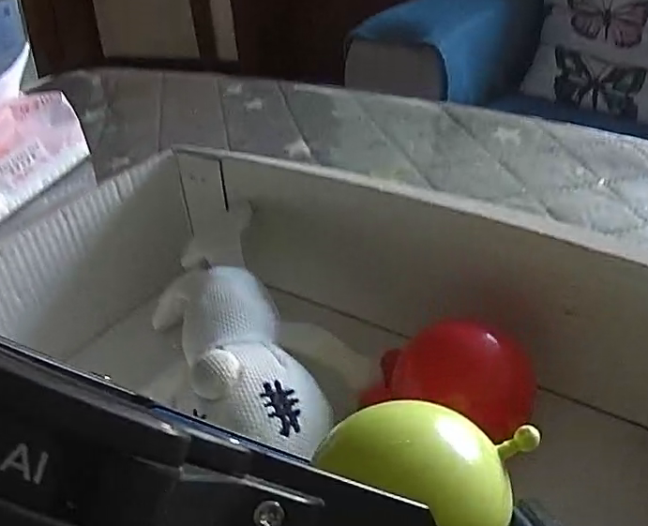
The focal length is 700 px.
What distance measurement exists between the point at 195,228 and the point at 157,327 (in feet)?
0.198

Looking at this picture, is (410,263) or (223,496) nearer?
(223,496)

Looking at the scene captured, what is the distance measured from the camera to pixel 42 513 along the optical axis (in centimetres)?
7.6

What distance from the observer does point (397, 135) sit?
19.95 inches

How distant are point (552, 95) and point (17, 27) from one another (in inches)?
151.33

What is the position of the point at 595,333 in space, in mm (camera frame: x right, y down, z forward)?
(98, 24, 240)

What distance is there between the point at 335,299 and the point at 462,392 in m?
0.113

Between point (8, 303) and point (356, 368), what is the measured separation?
15.7 cm

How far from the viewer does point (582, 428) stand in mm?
247

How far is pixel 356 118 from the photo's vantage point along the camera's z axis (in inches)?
21.31

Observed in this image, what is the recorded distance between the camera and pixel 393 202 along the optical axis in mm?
275

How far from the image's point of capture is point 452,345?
0.744 feet

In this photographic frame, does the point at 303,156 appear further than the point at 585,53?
No

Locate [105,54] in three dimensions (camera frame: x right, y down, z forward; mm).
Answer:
(-981, -943, 2943)

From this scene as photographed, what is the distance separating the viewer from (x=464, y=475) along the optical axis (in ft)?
0.407

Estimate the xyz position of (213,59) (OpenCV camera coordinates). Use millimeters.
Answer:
(-434, -791, 2621)

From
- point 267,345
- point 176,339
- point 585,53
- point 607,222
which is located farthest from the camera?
point 585,53

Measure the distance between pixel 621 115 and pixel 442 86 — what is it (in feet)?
1.299

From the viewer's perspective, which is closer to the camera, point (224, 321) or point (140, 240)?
point (224, 321)

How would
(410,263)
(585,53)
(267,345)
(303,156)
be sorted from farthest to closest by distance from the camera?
1. (585,53)
2. (303,156)
3. (410,263)
4. (267,345)

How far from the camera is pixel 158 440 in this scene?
0.264 ft

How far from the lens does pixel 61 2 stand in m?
2.696

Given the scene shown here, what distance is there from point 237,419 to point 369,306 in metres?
0.112
